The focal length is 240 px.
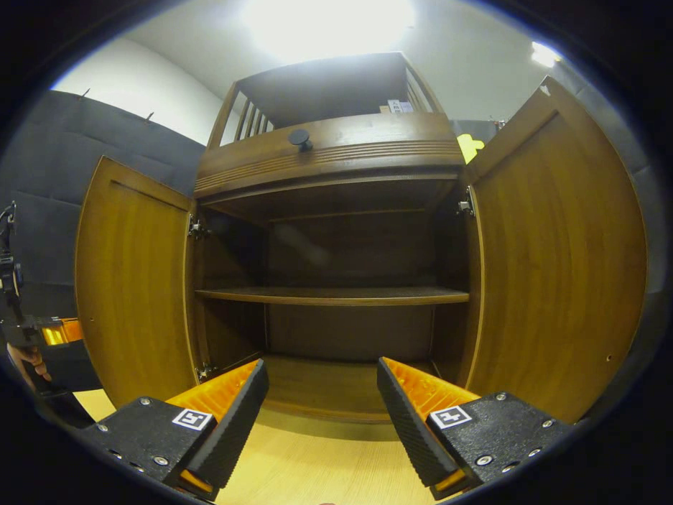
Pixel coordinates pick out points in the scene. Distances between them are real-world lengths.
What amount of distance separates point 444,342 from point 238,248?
604mm

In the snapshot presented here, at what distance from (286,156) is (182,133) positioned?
1.43 meters

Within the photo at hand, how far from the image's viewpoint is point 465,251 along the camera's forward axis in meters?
0.33

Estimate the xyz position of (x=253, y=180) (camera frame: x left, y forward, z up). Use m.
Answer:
(0.151, 0.387, 0.152)

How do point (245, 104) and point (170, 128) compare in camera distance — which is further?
point (170, 128)

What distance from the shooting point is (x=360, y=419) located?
1.046 ft

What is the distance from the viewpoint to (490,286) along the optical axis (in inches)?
9.83

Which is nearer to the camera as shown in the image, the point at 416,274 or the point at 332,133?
the point at 332,133

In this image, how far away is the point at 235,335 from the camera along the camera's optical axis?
55.6 cm

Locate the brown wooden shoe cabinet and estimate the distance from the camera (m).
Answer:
[328, 167], 0.355 m

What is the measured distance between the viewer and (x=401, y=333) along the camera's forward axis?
65.3 centimetres

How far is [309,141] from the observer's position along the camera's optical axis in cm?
36.3

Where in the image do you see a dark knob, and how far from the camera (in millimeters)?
(299, 137), 341 millimeters

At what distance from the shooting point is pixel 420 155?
321 mm

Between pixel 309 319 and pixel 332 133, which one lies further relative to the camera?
pixel 309 319

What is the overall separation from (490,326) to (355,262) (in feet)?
1.59

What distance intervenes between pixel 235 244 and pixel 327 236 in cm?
28.4

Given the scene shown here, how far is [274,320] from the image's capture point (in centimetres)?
74.9

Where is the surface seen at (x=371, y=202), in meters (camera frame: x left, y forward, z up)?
(-0.084, 0.527, 0.135)
